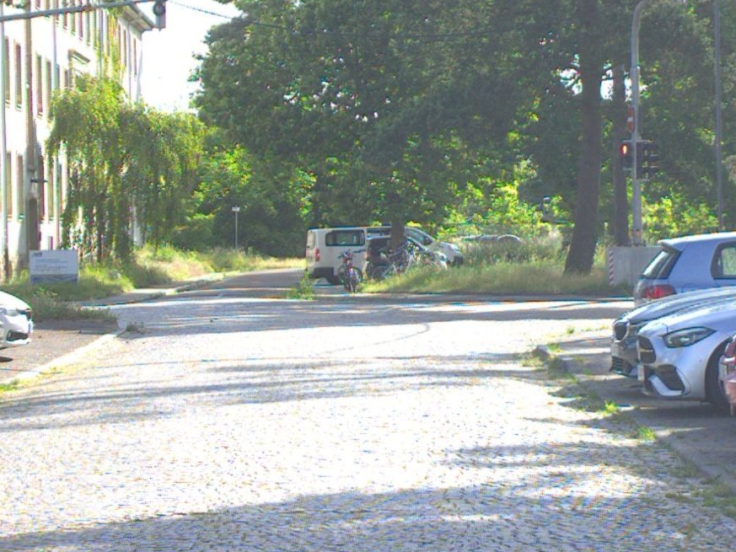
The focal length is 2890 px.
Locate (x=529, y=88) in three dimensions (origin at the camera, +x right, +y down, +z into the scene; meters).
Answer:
(3.90, -4.48, 69.76)

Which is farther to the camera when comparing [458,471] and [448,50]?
[448,50]

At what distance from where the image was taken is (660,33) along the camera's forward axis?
2595 inches

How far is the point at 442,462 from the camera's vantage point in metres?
19.0

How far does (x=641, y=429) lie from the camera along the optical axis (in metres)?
22.9

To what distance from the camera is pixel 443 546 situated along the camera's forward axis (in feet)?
45.8

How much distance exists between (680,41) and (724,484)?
51.3 m

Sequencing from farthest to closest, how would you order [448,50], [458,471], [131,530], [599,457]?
1. [448,50]
2. [599,457]
3. [458,471]
4. [131,530]

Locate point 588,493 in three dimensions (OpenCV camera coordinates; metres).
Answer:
(1.30, 1.27, 16.97)

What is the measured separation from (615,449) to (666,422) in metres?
2.71

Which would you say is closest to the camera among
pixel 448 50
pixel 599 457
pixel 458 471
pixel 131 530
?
pixel 131 530

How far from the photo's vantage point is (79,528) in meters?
14.8

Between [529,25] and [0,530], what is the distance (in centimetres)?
5575

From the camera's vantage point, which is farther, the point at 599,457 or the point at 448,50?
the point at 448,50

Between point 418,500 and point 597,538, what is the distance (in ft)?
7.00

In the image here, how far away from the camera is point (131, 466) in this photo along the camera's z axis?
18677mm

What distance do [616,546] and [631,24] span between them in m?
60.9

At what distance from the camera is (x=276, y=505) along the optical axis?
16.1 m

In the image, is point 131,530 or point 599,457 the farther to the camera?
point 599,457

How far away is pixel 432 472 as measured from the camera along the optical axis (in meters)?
18.0

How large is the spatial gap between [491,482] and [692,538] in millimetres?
3097

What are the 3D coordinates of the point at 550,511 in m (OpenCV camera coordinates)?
(1.01, 1.29, 15.94)

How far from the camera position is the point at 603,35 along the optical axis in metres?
70.4
